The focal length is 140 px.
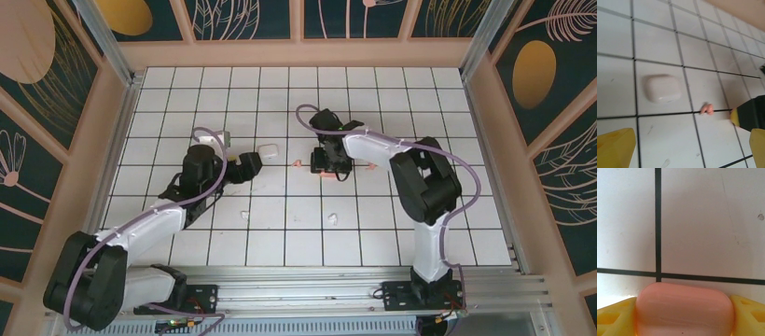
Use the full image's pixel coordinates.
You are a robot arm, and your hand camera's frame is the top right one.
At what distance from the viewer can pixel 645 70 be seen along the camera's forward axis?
0.810ft

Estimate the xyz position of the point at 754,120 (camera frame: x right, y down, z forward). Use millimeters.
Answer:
(124, 61, 224)

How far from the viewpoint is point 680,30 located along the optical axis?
34.8 cm

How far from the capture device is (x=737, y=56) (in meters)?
0.43

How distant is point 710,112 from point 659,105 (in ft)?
0.33

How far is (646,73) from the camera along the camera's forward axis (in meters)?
0.24

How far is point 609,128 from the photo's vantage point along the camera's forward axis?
7.20 inches

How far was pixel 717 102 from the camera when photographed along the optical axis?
297 millimetres

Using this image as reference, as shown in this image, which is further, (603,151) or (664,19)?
(664,19)

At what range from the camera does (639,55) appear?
0.837ft

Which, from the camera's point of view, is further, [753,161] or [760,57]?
[760,57]

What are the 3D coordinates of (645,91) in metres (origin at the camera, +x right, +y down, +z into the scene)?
(-0.057, 0.013, 0.230)

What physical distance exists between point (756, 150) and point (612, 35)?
0.867 feet

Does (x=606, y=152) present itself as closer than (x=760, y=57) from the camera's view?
Yes

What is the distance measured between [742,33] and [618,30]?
46.5cm

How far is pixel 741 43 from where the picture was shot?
1.608ft

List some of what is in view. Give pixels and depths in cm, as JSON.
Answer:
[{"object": "rounded white plastic charging case", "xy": [663, 88], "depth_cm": 22.9}]

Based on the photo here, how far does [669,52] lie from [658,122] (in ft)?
0.49
